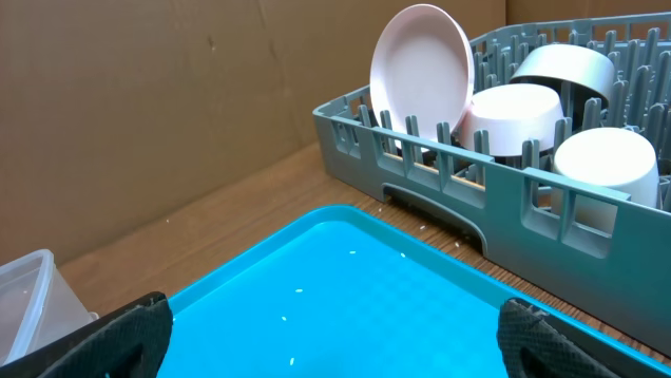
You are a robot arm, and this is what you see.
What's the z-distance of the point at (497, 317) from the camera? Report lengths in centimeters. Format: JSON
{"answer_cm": 26.9}
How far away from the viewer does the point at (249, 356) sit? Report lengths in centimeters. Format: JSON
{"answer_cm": 29.5}
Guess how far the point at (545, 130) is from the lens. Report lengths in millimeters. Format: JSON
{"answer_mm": 354}
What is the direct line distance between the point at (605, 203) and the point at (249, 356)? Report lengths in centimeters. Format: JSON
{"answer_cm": 30.0}
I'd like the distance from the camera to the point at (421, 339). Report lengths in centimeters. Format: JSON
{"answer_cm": 26.9}
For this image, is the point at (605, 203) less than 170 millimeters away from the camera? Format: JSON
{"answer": false}
